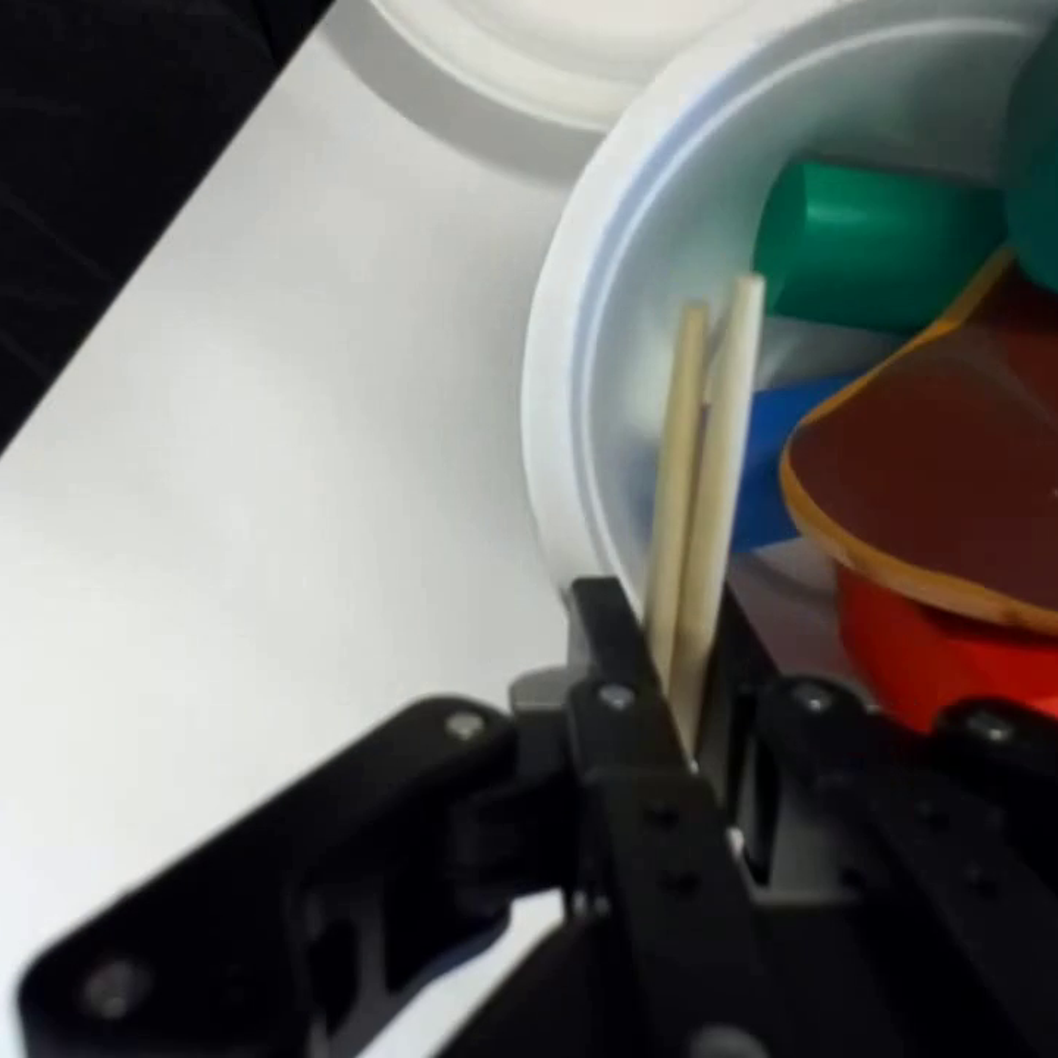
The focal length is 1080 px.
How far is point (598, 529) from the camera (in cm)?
18.7
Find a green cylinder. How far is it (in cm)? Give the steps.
Location: (877, 240)
Endpoints: (758, 234), (981, 264)
Apparent size = √((981 − 758)² + (264 − 234)²) = 225 px
Real size ≈ 4.0 cm
Depth = focal length × real size / apparent size = 1080 × 4.0 / 225 = 19.2 cm
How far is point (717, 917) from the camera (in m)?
0.084
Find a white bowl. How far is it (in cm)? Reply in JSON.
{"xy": [872, 85], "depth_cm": 19.4}
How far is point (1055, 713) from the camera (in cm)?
15.4
